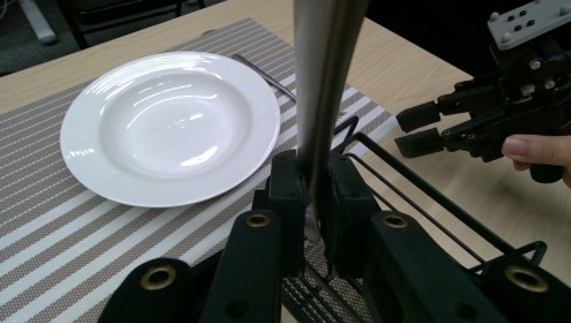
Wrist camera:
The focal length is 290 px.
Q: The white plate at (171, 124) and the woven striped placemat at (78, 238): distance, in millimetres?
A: The distance from the white plate at (171, 124) to the woven striped placemat at (78, 238) is 141 mm.
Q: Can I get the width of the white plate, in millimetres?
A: The white plate has a width of 205 mm.
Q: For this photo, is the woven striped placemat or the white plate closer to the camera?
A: From the camera's viewpoint, the closer of the woven striped placemat and the white plate is the woven striped placemat.
